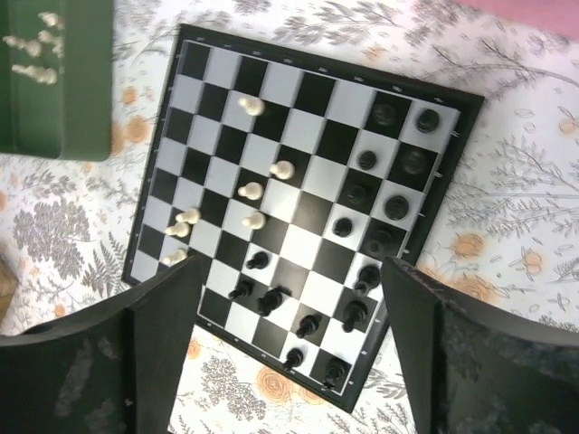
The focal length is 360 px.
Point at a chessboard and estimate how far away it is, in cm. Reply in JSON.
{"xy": [300, 167], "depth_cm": 30.6}
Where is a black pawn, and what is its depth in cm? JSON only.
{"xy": [294, 357], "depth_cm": 32.0}
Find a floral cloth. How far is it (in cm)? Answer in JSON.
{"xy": [503, 243], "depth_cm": 26.8}
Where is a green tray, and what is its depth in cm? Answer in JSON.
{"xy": [47, 117], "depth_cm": 44.6}
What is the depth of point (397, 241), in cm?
28.1
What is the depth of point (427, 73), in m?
0.277
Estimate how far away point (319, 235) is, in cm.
30.5
